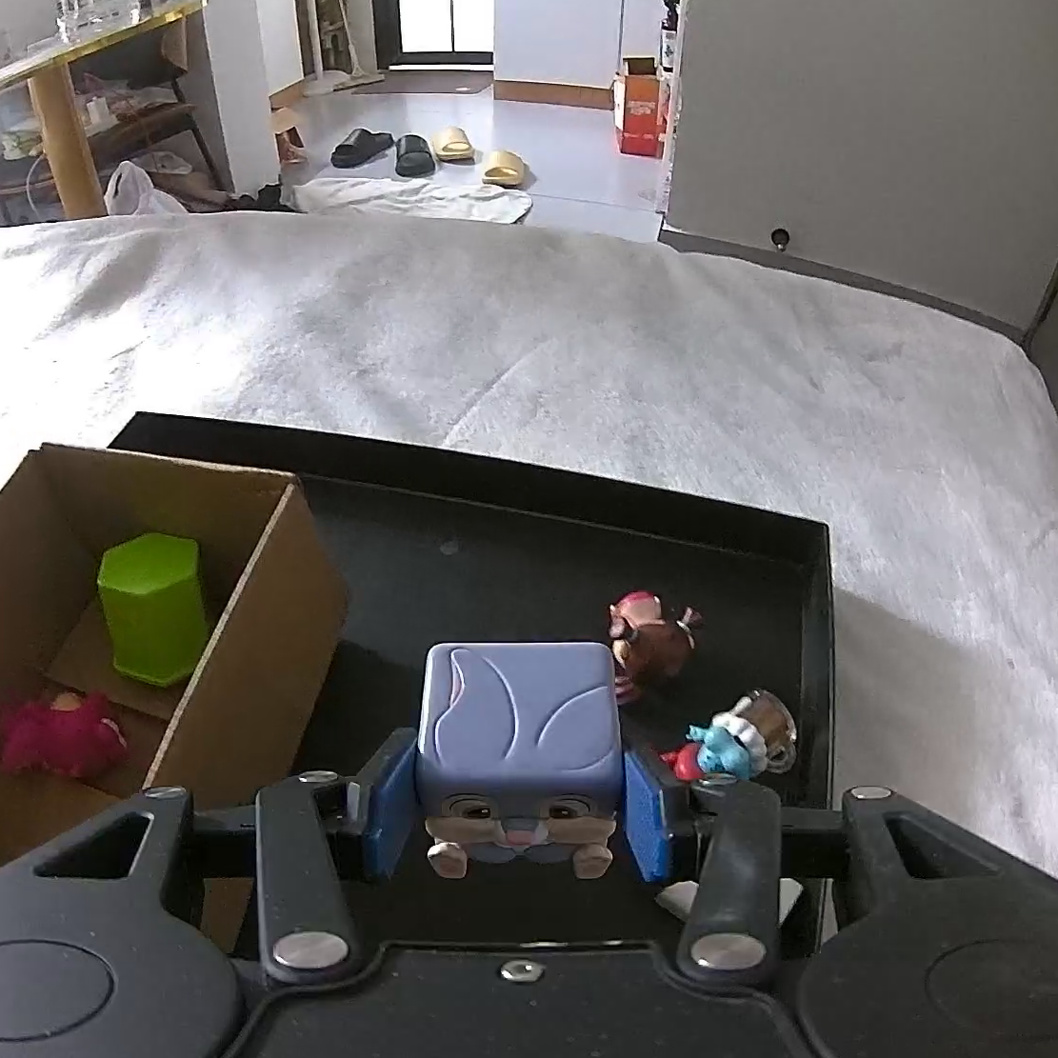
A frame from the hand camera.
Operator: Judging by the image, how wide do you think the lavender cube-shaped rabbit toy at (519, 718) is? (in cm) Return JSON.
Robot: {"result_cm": 4}
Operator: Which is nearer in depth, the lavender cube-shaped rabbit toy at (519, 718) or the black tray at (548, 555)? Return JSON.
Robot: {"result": "lavender cube-shaped rabbit toy"}
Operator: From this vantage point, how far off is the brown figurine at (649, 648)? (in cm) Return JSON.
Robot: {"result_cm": 31}
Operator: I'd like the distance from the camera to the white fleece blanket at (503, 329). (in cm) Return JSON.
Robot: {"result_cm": 53}
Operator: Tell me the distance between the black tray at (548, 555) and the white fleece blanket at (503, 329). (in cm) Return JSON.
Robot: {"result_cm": 24}
